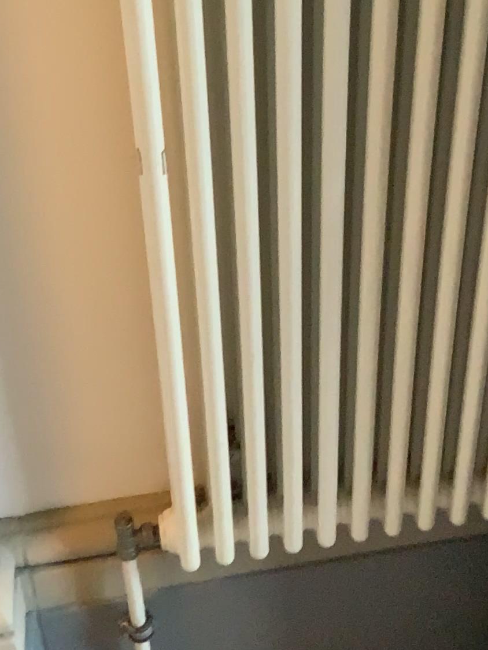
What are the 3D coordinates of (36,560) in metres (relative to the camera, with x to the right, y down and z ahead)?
(-0.28, 0.32, 1.29)

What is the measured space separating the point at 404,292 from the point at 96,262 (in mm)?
365

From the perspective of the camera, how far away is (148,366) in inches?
47.6

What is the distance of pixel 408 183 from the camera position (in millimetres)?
958

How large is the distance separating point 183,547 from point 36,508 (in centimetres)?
22

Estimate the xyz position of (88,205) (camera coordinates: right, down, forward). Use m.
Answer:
(-0.18, -0.14, 1.05)

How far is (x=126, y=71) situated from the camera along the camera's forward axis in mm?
904

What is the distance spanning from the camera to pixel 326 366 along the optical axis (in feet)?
3.62

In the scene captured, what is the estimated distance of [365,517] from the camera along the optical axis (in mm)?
1252

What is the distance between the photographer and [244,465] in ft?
3.81

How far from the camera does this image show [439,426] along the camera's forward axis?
3.91 feet

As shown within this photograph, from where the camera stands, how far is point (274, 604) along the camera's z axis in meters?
1.45

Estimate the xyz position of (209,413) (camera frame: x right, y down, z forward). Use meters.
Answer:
(-0.04, 0.10, 1.11)

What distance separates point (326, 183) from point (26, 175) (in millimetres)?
332

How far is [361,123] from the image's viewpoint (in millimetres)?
944

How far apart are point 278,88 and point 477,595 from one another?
1001mm
